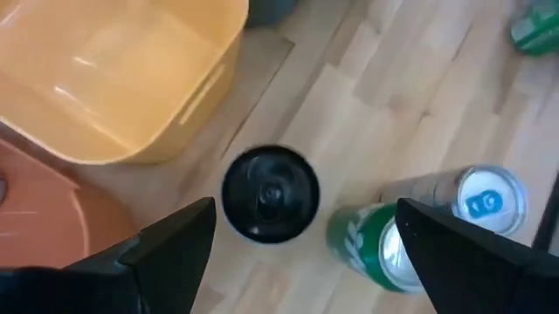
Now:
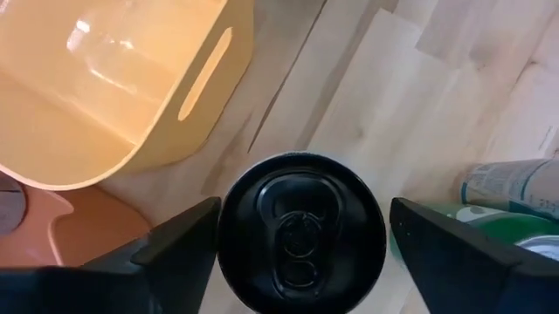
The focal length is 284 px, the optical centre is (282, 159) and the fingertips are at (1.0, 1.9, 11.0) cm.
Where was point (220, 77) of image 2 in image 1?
[209, 98]
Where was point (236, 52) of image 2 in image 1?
[221, 83]
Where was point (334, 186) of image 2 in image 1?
[293, 167]
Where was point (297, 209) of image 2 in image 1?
[273, 175]
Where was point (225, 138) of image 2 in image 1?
[201, 149]
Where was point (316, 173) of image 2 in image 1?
[283, 159]
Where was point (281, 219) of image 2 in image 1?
[262, 181]
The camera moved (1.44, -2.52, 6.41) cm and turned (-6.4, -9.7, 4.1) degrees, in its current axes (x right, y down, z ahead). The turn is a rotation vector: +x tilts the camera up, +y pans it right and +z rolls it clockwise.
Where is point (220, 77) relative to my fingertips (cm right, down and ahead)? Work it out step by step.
In image 1: (209, 98)
Lens distortion: small
With the camera's turn undone = (209, 98) rotated by (6.4, 9.7, -4.1) degrees = (252, 70)
Parallax in x = 252 - 220 = 32 px
Pixels from centre = 252 - 282 = -30 px
Depth = (focal length * move right - pixels from centre * move ahead) / parallax = (284 * 1.44 - (-30) * 6.41) / 32 = (408.96 - (-192.3)) / 32 = 601.26 / 32 = 18.8 cm
Right of the camera = (x - centre x) * depth / focal length = (220 - 282) * 18.8 / 284 = -4.1 cm
Down from the camera = (y - centre y) * depth / focal length = (77 - 159) * 18.8 / 284 = -5.4 cm
Offset = (right, down, depth) - fingertips = (-4.1, -5.4, 18.8) - (1.0, 1.9, 11.0) = (-5.1, -7.3, 7.8) cm
Would closing now pinch that exact spot? no
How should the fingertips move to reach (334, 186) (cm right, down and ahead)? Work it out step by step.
In image 1: (293, 167)
Lens distortion: small
With the camera's turn undone = (293, 167) rotated by (6.4, 9.7, -4.1) degrees = (341, 132)
Parallax in y = 132 - 186 = -54 px
Pixels from centre = 132 - 159 = -27 px
Depth = (focal length * move down - pixels from centre * move ahead) / parallax = (284 * (-2.52) - (-27) * 6.41) / (-54) = (-715.68 - (-173.07)) / (-54) = -542.61 / (-54) = 10.0 cm
Right of the camera = (x - centre x) * depth / focal length = (334 - 282) * 10.0 / 284 = 1.8 cm
Down from the camera = (y - centre y) * depth / focal length = (186 - 159) * 10.0 / 284 = 1.0 cm
Offset = (right, down, depth) - fingertips = (1.8, 1.0, 10.0) - (1.0, 1.9, 11.0) = (0.8, -0.9, -1.0) cm
Would closing now pinch that exact spot? maybe
